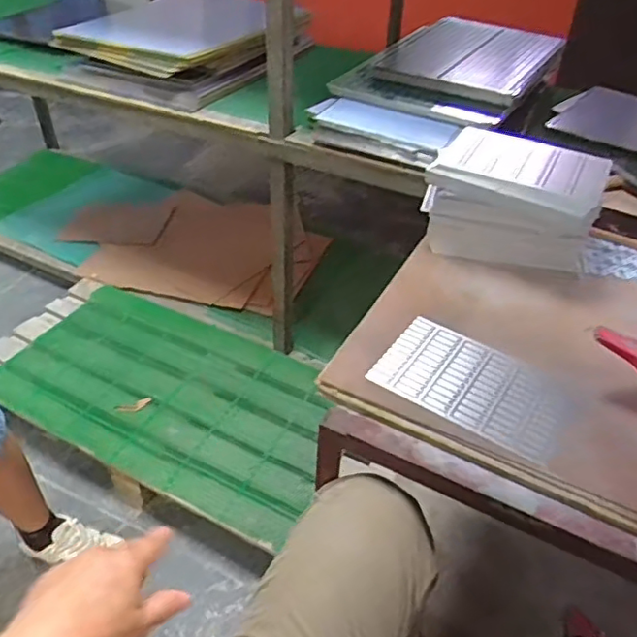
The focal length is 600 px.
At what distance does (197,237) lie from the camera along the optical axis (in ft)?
6.606

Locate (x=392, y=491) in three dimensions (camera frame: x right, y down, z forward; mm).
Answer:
(72, 170, 593)

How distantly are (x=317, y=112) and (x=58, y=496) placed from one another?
1.025 meters

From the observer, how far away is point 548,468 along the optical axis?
0.552 meters

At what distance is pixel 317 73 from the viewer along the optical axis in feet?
5.590

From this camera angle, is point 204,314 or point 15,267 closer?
point 204,314

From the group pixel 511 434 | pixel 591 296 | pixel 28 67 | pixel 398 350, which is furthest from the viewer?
pixel 28 67

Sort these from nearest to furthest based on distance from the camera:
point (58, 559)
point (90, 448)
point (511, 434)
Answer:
point (511, 434), point (58, 559), point (90, 448)

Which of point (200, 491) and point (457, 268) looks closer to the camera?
point (457, 268)

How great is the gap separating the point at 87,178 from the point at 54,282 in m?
0.465

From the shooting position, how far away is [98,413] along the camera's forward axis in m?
1.403

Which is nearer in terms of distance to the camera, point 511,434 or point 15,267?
point 511,434

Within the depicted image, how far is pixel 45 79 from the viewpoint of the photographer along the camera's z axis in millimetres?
1499

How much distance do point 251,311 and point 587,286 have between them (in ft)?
3.473

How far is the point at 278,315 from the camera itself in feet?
4.930

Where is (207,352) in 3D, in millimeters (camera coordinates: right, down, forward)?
(-289, 88, 1566)

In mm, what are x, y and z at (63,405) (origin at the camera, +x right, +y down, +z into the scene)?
(-607, 208, 1424)

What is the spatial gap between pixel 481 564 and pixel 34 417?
104.2 cm

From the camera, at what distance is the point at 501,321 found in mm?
783

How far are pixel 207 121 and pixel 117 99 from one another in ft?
0.964

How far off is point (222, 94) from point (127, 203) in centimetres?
83.8

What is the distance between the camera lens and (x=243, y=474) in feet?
4.177

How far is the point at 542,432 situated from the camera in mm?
581
